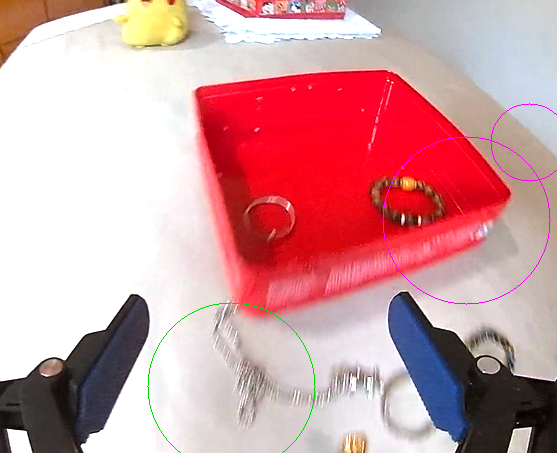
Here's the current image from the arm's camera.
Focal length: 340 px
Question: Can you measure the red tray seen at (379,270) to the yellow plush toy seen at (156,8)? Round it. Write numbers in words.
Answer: fifty-four centimetres

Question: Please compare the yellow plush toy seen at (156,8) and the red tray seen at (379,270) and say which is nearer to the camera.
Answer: the red tray

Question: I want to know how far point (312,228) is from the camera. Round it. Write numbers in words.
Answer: thirty centimetres

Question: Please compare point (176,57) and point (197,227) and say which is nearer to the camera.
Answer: point (197,227)

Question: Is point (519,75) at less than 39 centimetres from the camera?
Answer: nope

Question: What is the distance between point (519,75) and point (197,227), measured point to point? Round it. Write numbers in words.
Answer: one hundred eighteen centimetres

